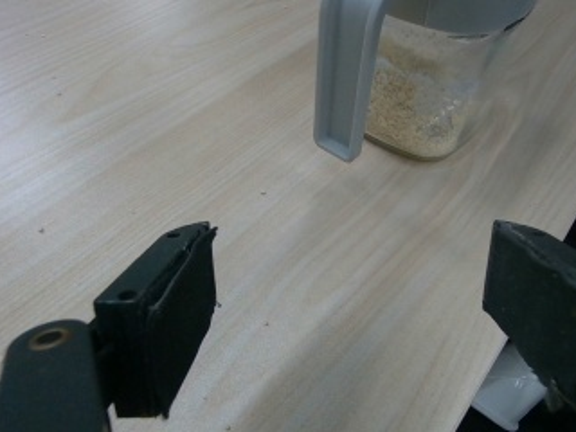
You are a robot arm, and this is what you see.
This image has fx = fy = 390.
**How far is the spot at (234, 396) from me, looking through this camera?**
about 135 mm

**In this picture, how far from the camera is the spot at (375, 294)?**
about 155 mm

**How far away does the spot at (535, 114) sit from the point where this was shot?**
about 210 mm

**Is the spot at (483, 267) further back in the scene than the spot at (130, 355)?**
yes

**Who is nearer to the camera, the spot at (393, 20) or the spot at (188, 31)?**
the spot at (393, 20)

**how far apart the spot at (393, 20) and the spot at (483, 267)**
about 107 mm

